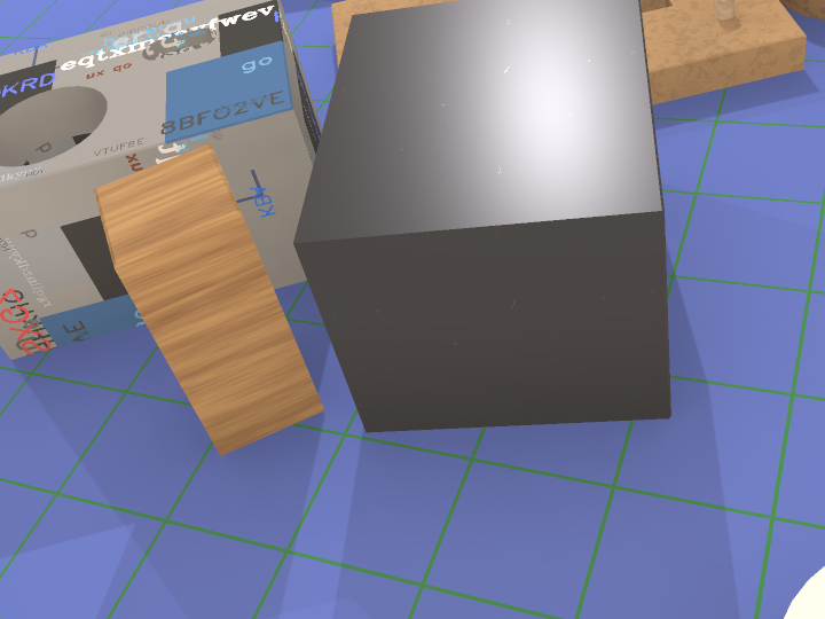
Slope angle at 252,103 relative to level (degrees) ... 0
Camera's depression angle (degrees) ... 44
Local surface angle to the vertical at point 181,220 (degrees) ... 90
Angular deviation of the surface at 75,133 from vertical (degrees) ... 0
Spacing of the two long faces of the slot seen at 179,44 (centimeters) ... 1.1
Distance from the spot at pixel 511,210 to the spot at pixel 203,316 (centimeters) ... 7.3
